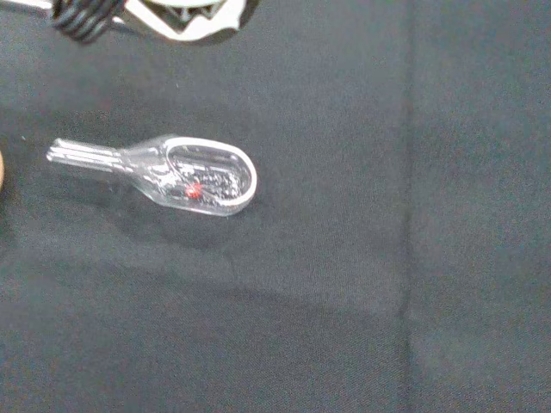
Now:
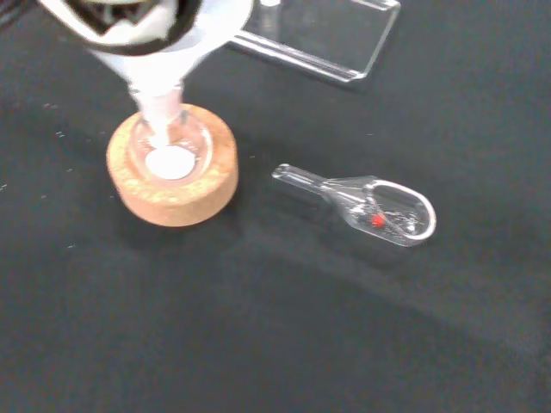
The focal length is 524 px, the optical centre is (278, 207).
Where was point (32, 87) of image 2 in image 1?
out of view
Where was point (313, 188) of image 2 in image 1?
[102, 164]
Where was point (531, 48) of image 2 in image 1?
out of view
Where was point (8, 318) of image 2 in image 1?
out of view
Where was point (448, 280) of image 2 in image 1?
[283, 245]
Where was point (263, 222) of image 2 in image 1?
[43, 219]
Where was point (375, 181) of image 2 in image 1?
[175, 140]
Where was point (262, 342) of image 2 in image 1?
[48, 377]
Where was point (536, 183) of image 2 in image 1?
[375, 112]
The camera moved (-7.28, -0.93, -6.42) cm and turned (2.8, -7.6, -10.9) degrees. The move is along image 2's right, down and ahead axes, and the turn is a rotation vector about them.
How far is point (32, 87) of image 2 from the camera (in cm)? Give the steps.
In image 1: out of view, so can't triangulate
Estimated depth ≈ 39.3 cm
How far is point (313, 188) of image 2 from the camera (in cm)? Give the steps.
In image 1: (102, 164)
Lens distortion: small
Corrected for the turn = (102, 164) rotated by (-2.8, 7.6, 10.9) degrees = (185, 166)
Disparity in x = 185 − 313 = -128 px
Pixels from centre = 185 − 278 = -93 px
Depth = (focal length × move right − pixels from centre × move ahead) ÷ disparity = (524 × (-7.28) − (-93) × (-6.42)) ÷ (-128) = (-3814.72 − 597.06) ÷ (-128) = -4411.78 ÷ (-128) = 34.5 cm
